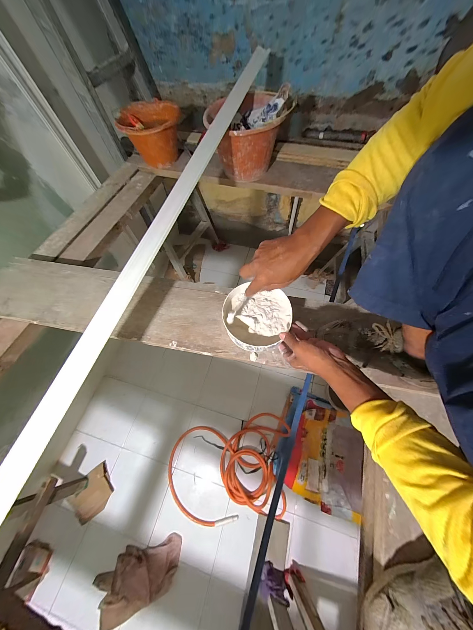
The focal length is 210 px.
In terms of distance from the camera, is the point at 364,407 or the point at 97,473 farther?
the point at 97,473

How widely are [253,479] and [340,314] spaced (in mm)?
1301

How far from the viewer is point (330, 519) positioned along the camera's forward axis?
50.12 inches

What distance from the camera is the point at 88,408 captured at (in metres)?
1.55

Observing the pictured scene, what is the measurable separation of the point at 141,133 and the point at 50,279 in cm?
62.8

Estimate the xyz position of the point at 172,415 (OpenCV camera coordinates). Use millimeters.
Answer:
(-467, 731, 1509)

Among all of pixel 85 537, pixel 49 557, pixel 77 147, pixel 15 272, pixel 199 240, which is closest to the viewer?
pixel 15 272

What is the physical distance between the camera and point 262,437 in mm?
1429

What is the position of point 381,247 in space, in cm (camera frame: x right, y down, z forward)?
(19.3, -9.0, 27.6)

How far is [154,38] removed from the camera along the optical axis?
1.07 m

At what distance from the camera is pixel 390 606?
1.070 ft

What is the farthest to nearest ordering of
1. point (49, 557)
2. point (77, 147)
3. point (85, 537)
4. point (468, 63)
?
point (85, 537), point (49, 557), point (77, 147), point (468, 63)

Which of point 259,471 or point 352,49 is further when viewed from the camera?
point 259,471

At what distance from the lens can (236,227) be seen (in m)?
1.97

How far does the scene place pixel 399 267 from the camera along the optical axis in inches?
10.92

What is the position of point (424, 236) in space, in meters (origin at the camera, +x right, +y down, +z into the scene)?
(0.208, -0.087, 0.231)

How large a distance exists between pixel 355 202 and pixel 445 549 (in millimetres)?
416

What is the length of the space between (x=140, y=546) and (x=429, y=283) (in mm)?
1852

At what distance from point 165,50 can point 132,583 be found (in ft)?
9.21

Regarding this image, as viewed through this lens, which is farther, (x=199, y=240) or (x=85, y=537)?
(x=199, y=240)

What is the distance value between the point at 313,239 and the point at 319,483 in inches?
61.34

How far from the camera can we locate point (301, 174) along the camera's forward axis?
873mm

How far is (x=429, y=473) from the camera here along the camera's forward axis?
238mm
